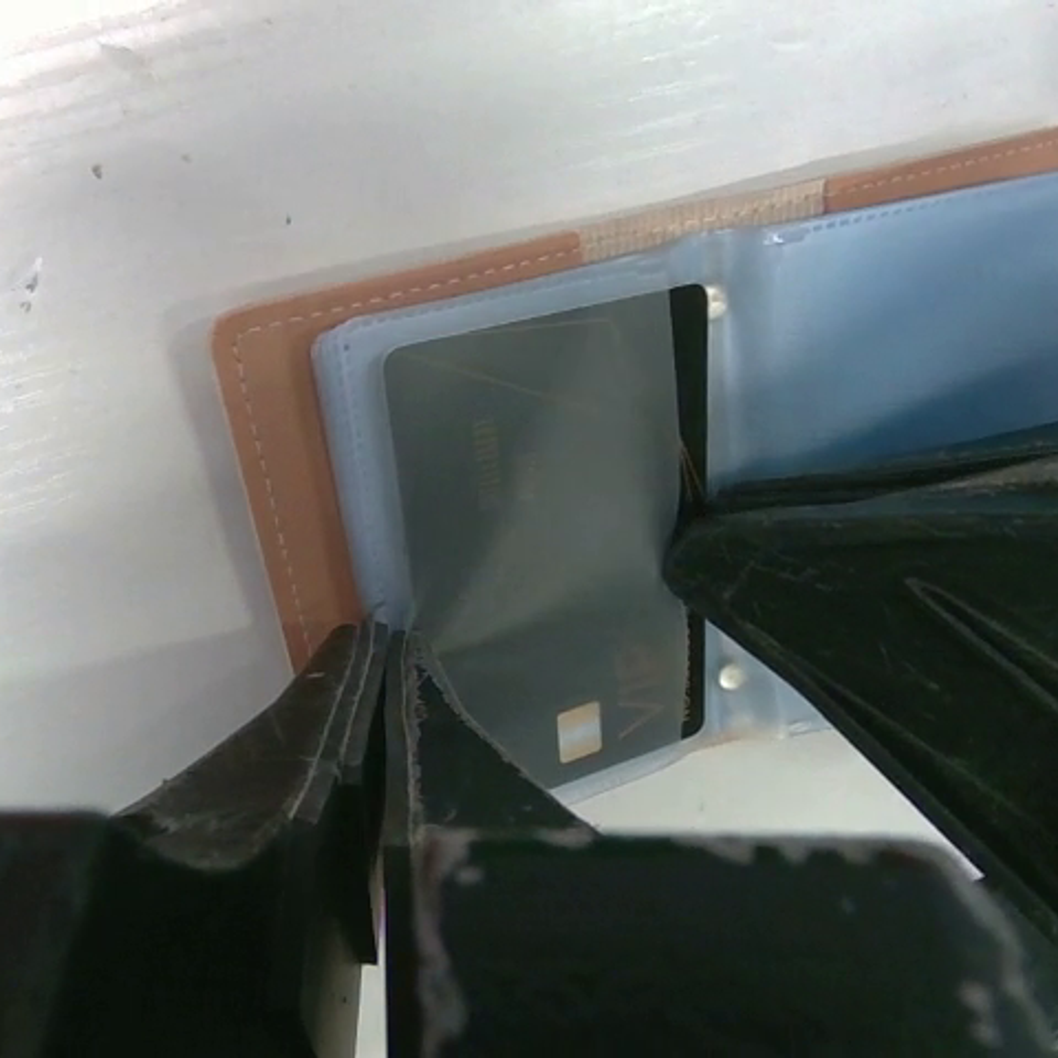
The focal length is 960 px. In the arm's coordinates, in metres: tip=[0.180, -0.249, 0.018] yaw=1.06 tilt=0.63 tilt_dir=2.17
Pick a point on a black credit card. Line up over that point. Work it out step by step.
Black credit card: at (545, 419)
Where the gripper would land: (370, 617)
Gap right in the image ≈ 0.027 m
Gap up in the image ≈ 0.034 m
Image right, in the arm's axes = (cos(yaw), sin(yaw)) = (cos(1.06), sin(1.06)) = (0.489, 0.872)
Image up, in the arm's axes = (-sin(yaw), cos(yaw)) = (-0.872, 0.489)
Move = gap right × image right + gap up × image up = 0.027 × (0.489, 0.872) + 0.034 × (-0.872, 0.489) = (-0.016, 0.040) m
Goal = tip + move = (0.180, -0.249) + (-0.016, 0.040) = (0.164, -0.209) m
Distance to move = √((-0.016)² + 0.040²) = 0.043 m
Lined up already (within 0.02 m)? 0.043 ≥ 0.02, so no
